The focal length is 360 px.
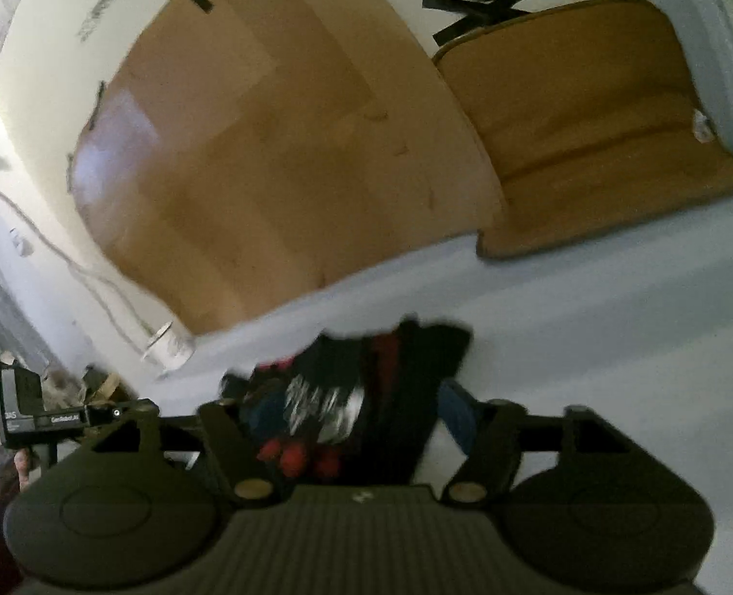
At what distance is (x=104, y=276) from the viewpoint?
0.770 m

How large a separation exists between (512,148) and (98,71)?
719 millimetres

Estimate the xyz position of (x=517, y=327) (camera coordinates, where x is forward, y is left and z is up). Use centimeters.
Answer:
(28.0, -12.4, -2.4)

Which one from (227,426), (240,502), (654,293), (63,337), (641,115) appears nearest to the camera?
(240,502)

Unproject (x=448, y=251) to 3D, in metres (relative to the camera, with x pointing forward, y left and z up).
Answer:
(0.457, -0.105, 0.060)

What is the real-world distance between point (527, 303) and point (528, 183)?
184mm

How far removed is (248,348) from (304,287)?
14.1cm

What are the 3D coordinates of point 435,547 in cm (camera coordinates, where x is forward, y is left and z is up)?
(4.3, -1.0, -3.6)

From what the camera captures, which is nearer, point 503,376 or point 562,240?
point 503,376

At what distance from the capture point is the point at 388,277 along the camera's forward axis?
49.6cm

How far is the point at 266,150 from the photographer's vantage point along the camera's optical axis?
0.470 metres

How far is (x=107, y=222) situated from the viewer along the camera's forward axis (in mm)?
617

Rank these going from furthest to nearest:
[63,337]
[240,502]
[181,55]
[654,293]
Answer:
[63,337]
[181,55]
[654,293]
[240,502]

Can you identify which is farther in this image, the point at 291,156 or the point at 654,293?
the point at 291,156

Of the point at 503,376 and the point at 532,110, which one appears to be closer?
the point at 503,376

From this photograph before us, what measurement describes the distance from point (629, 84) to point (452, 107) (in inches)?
9.14

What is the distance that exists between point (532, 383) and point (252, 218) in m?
0.466

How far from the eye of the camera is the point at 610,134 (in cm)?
33.0

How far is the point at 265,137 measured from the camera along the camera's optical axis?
0.458 meters

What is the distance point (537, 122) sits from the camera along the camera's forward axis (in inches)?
13.99

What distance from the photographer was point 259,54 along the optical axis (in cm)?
38.5

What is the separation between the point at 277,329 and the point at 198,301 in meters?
0.224

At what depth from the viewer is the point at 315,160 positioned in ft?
1.523
